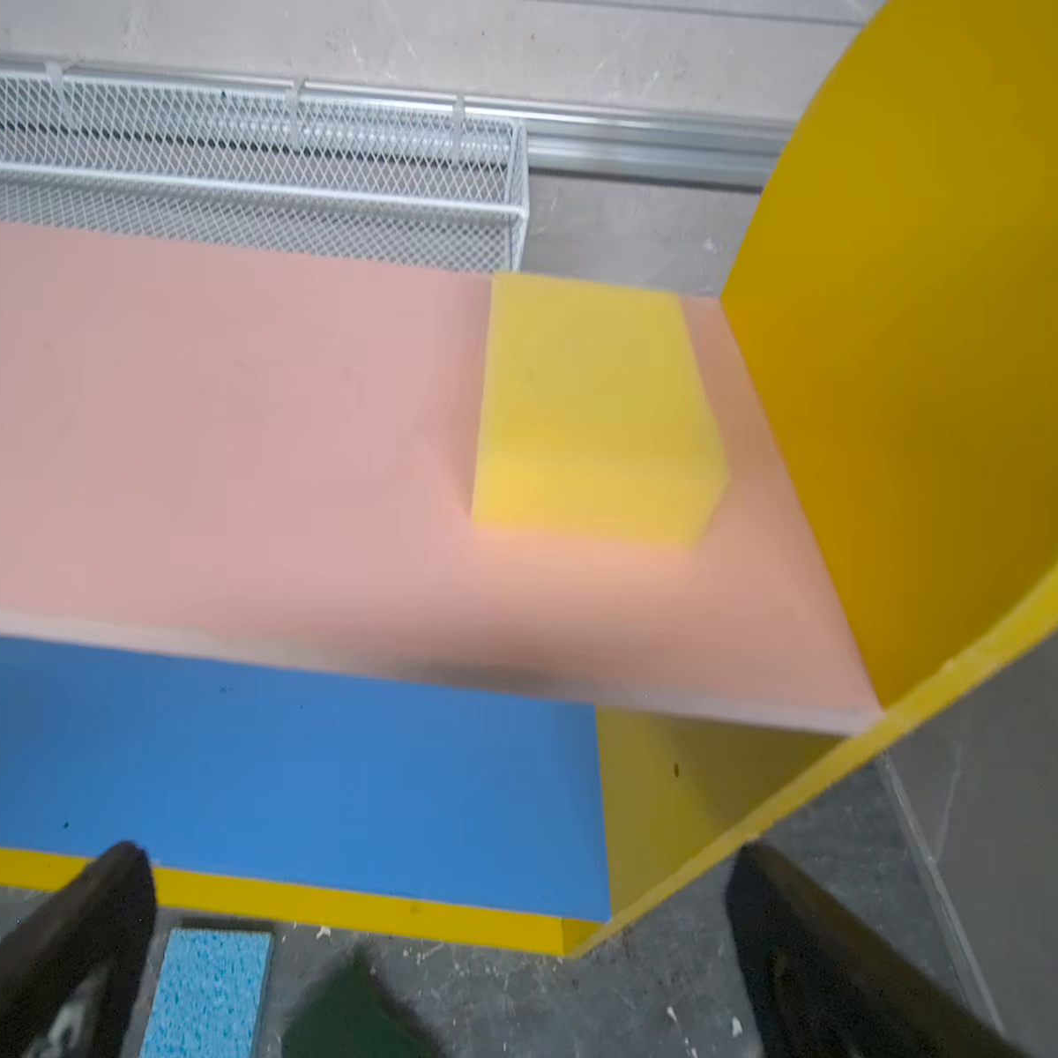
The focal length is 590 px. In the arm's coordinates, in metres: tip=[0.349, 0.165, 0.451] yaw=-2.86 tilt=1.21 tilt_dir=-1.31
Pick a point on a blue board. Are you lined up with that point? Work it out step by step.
Blue board: pixel (348, 784)
Where the gripper would land, going straight down: (424, 920)
Offset right in the picture ≈ -0.039 m
Offset up in the picture ≈ 0.124 m
Picture right, in the arm's axes = (cos(yaw), sin(yaw)) = (cos(-2.86), sin(-2.86)) = (-0.961, -0.278)
Picture up, in the arm's axes = (-sin(yaw), cos(yaw)) = (0.278, -0.961)
Move = offset right × picture right + offset up × picture up = -0.039 × (-0.961, -0.278) + 0.124 × (0.278, -0.961) = (0.072, -0.108) m
New position = tip + move = (0.349, 0.165) + (0.072, -0.108) = (0.421, 0.057) m
Distance to move = √(0.072² + (-0.108)²) = 0.130 m
Lined up (within 0.02 m)? 0.130 ≥ 0.02, so no
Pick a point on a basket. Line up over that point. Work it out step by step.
Basket: pixel (271, 148)
Where the gripper would land, going straight down: (424, 920)
Offset right in the picture ≈ -0.108 m
Offset up in the picture ≈ 0.423 m
Picture right, in the arm's axes = (cos(yaw), sin(yaw)) = (cos(-2.86), sin(-2.86)) = (-0.961, -0.278)
Picture up, in the arm's axes = (-sin(yaw), cos(yaw)) = (0.278, -0.961)
Move = offset right × picture right + offset up × picture up = -0.108 × (-0.961, -0.278) + 0.423 × (0.278, -0.961) = (0.221, -0.376) m
New position = tip + move = (0.349, 0.165) + (0.221, -0.376) = (0.570, -0.211) m
Distance to move = √(0.221² + (-0.376)²) = 0.436 m
Lined up before the move (within 0.02 m)? 0.436 ≥ 0.02, so no
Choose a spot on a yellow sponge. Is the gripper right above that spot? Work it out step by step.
Yellow sponge: pixel (600, 457)
Where the gripper would land, going straight down: (424, 920)
Offset right in the picture ≈ 0.046 m
Offset up in the picture ≈ 0.098 m
Picture right, in the arm's axes = (cos(yaw), sin(yaw)) = (cos(-2.86), sin(-2.86)) = (-0.961, -0.278)
Picture up, in the arm's axes = (-sin(yaw), cos(yaw)) = (0.278, -0.961)
Move = offset right × picture right + offset up × picture up = 0.046 × (-0.961, -0.278) + 0.098 × (0.278, -0.961) = (-0.017, -0.107) m
New position = tip + move = (0.349, 0.165) + (-0.017, -0.107) = (0.332, 0.058) m
Distance to move = √((-0.017)² + (-0.107)²) = 0.108 m
Lined up (within 0.02 m)? 0.108 ≥ 0.02, so no
